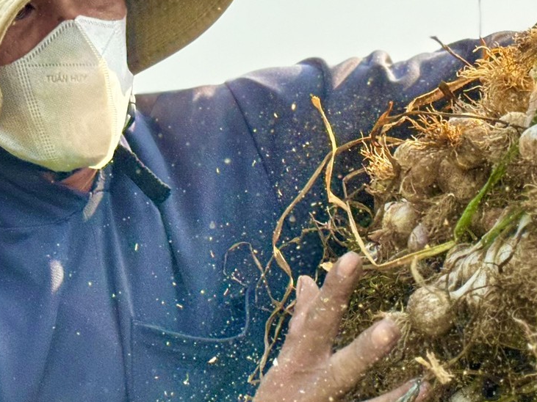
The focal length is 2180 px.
Across, is the white face mask at (67, 97) bigger than 0.91 ft? Reply YES or NO. NO
Need depth of the white face mask at (67, 97) from the camera. Report lengths in feet. A rough figure will do. 5
